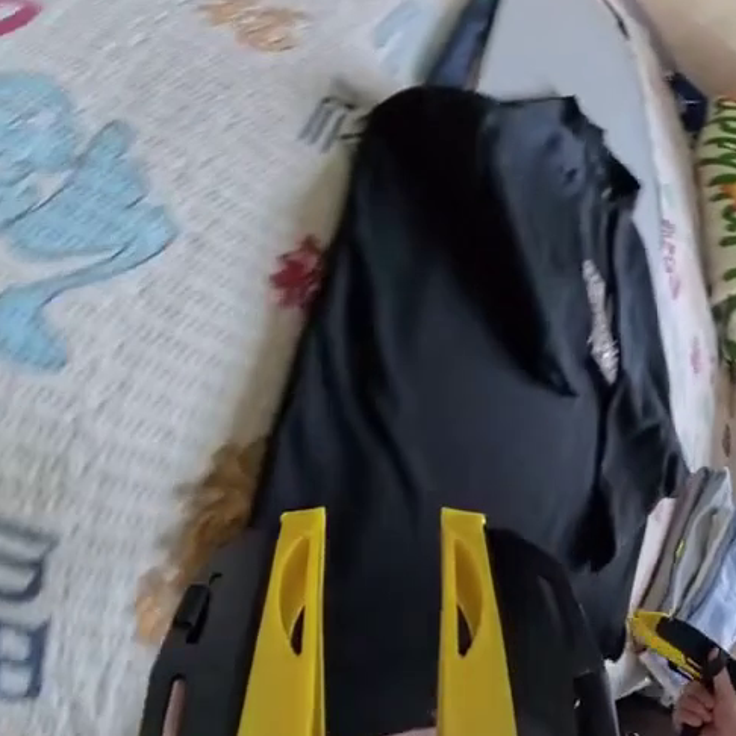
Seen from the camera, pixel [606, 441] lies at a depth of 14.5 inches.
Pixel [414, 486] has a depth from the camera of 9.0 inches.
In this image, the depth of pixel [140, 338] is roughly 6.5 inches.
